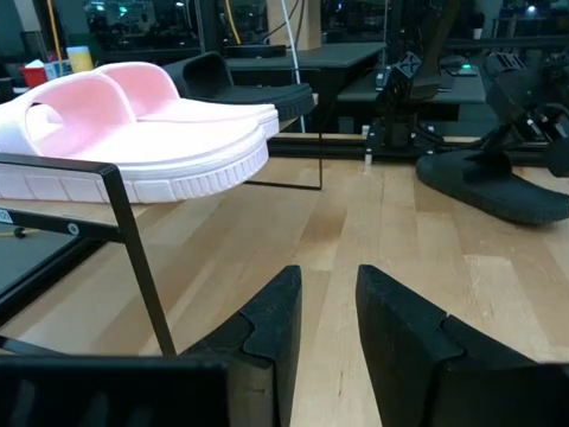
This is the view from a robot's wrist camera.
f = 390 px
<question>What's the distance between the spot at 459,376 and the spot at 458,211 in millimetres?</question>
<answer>About 511 mm</answer>
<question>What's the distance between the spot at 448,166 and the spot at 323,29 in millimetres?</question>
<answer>About 1002 mm</answer>
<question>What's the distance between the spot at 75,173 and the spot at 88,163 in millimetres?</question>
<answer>About 21 mm</answer>
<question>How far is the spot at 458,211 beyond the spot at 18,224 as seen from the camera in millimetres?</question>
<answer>About 274 mm</answer>
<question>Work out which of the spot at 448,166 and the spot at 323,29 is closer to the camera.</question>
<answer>The spot at 448,166</answer>
